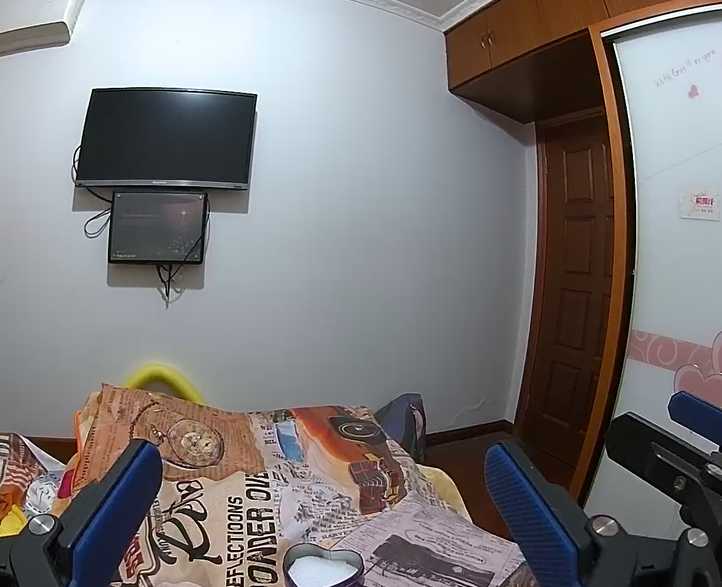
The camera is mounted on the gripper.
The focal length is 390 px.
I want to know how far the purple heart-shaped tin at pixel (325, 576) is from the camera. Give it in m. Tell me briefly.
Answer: It's 0.37 m away.
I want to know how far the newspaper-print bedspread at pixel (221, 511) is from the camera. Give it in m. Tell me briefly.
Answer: It's 0.48 m away.
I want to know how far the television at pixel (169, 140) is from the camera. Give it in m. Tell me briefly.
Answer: It's 1.33 m away.
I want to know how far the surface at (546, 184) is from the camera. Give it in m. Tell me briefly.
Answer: It's 2.15 m away.
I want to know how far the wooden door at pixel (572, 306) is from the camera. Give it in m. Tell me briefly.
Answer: It's 1.96 m away.
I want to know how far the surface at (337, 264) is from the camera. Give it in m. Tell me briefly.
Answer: It's 1.76 m away.
